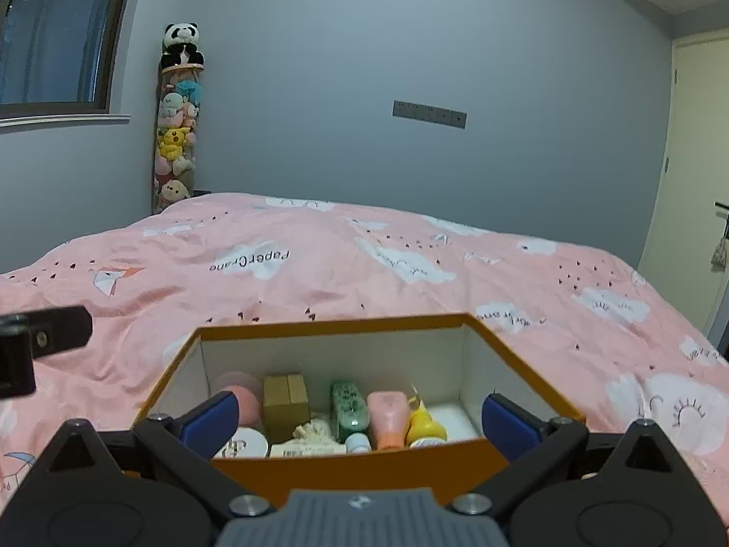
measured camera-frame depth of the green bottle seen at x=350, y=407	0.359 metres
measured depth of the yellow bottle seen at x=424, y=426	0.342 metres
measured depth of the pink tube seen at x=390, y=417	0.350 metres
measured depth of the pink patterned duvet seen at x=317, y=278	0.673 metres
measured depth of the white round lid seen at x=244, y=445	0.317 metres
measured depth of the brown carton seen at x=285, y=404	0.340 metres
